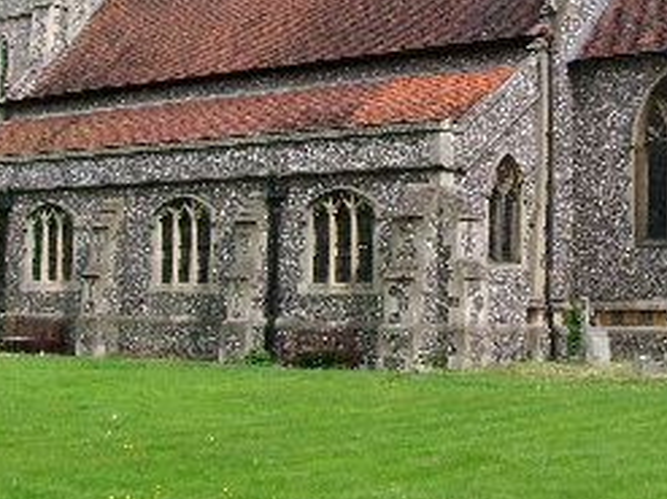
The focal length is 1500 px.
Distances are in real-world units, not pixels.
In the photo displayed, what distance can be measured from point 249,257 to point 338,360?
255cm

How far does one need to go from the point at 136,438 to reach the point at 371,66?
50.8 ft

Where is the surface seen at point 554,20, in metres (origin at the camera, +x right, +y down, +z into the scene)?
(3.95, -4.10, 26.51)

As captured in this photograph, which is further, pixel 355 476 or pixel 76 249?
pixel 76 249

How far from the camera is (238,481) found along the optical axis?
1216 cm

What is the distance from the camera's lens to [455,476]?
1213cm

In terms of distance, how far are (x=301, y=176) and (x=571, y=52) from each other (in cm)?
546

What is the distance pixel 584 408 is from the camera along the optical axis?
16640 millimetres

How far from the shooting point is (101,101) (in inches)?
1356

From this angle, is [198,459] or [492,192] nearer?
[198,459]

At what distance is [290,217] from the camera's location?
86.8 ft

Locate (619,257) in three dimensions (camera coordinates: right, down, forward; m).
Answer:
(5.06, 0.16, 26.40)

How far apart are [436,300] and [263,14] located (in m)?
10.9

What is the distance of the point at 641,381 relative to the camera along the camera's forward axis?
20.5 meters

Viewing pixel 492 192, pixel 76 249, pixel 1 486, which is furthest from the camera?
pixel 76 249

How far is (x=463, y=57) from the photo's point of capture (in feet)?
91.2

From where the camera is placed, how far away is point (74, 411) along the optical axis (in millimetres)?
17313

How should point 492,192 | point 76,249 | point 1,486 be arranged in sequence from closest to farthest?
point 1,486, point 492,192, point 76,249

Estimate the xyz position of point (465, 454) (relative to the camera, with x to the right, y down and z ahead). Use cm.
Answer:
(116, 178, 1323)

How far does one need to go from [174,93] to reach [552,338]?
35.8ft

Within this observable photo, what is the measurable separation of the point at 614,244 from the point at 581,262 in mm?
736

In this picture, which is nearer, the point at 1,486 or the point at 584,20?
the point at 1,486

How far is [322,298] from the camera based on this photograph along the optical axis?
25.9 metres
